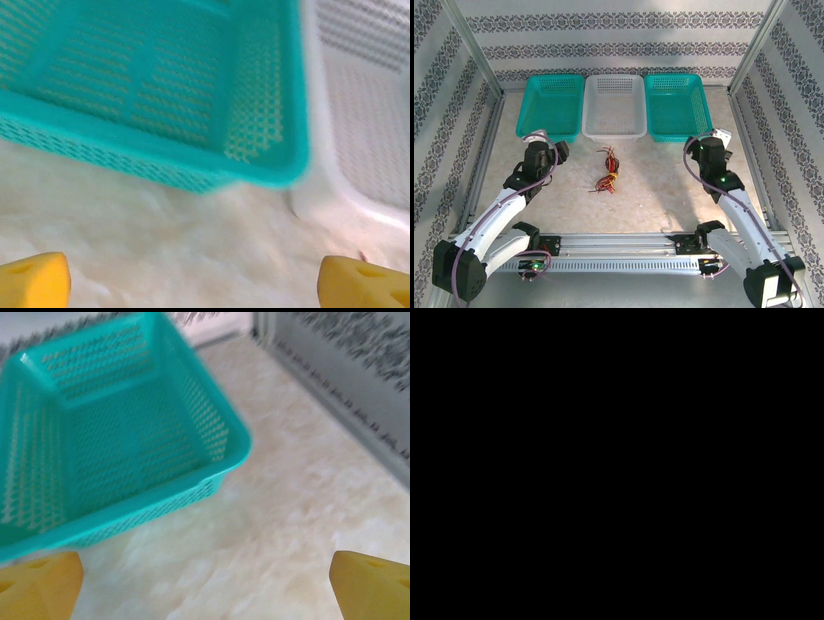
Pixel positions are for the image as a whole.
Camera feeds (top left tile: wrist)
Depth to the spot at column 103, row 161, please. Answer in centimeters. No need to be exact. 27
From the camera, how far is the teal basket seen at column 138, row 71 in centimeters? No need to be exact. 35
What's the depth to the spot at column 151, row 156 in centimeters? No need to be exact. 19
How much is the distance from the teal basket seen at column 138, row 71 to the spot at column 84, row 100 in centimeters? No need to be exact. 7
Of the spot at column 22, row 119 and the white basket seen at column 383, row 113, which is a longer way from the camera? white basket seen at column 383, row 113
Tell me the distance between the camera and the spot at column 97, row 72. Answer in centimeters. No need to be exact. 33
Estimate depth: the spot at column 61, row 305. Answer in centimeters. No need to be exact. 9
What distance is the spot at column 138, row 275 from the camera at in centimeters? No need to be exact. 25
